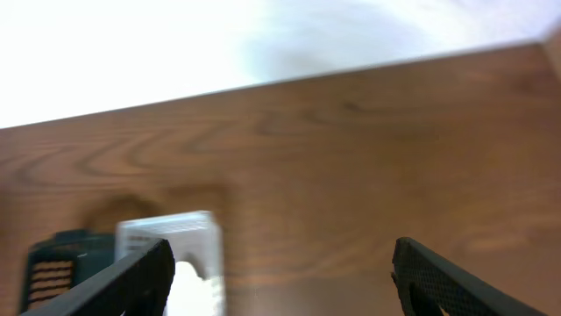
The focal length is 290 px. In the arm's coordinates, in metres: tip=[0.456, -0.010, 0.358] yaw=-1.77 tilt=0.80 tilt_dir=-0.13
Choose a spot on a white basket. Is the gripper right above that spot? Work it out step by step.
White basket: at (199, 238)
Where the gripper would land: (295, 266)
Error right in the picture ~ -0.154 m
Error up in the picture ~ 0.040 m
Picture right, in the arm's axes = (cos(yaw), sin(yaw)) = (cos(-1.77), sin(-1.77)) = (-0.198, -0.980)
Picture up, in the arm's axes = (-sin(yaw), cos(yaw)) = (0.980, -0.198)
Move = error right * picture right + error up * picture up = -0.154 * (-0.198, -0.980) + 0.040 * (0.980, -0.198) = (0.070, 0.143) m
New position = tip + move = (0.456, -0.010) + (0.070, 0.143) = (0.526, 0.133) m
Length of the move = sqrt(0.070**2 + 0.143**2) = 0.159 m
Lined up (within 0.02 m)? 0.159 >= 0.02, so no
